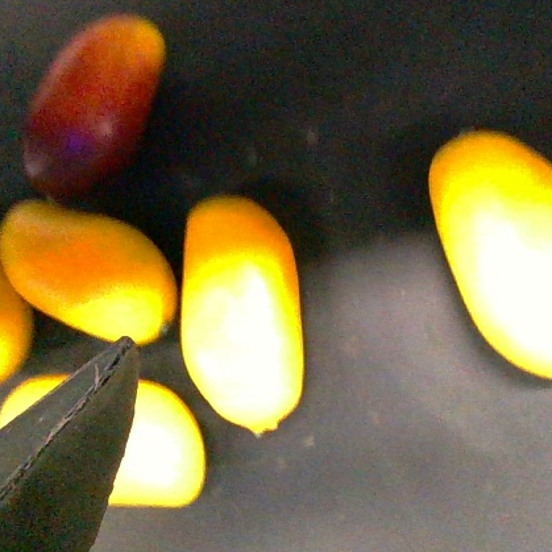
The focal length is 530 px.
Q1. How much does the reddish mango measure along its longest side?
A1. roughly 4.7 in

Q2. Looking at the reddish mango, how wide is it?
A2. roughly 2.6 in

